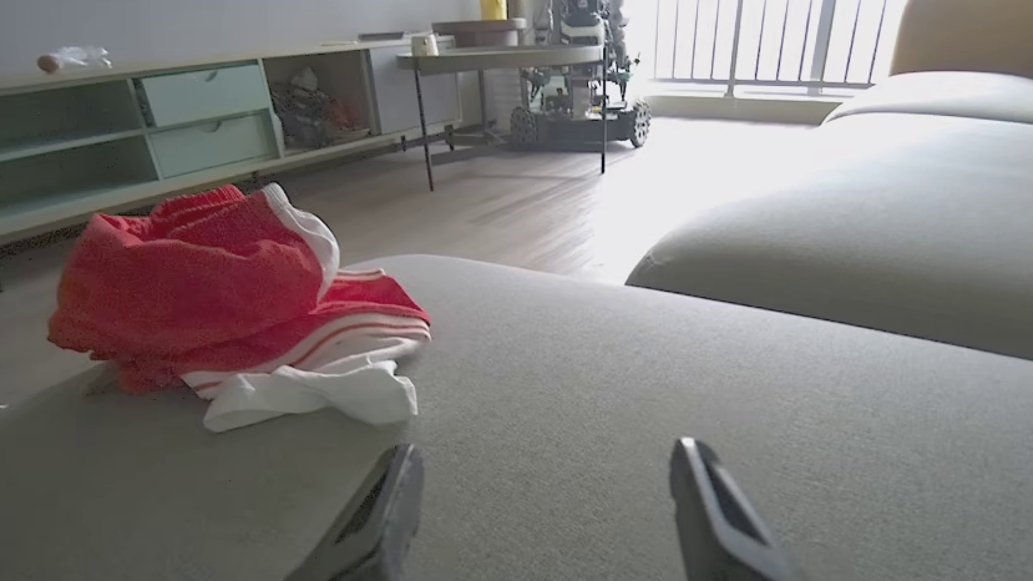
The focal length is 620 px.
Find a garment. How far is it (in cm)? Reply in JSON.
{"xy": [211, 297], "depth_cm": 35.0}
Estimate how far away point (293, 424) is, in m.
0.331
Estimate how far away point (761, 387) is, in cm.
33.5
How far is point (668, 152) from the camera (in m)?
2.650
